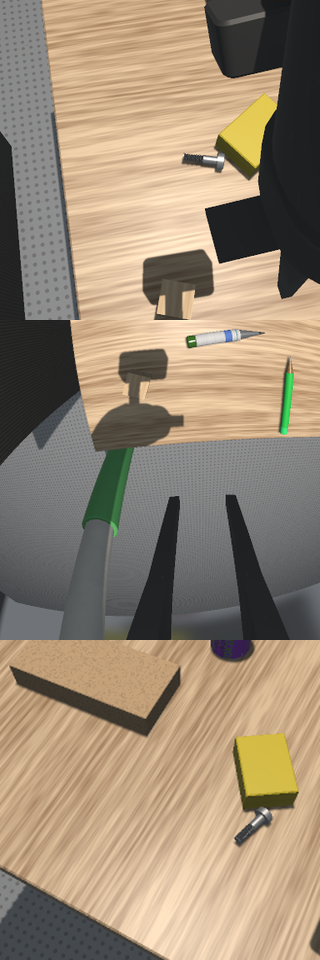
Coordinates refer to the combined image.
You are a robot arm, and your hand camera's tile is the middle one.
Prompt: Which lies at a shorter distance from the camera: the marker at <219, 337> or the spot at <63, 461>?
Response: The marker at <219, 337>.

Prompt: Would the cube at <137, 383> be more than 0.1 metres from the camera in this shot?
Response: Yes.

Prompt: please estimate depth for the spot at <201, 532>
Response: 1.96 metres.

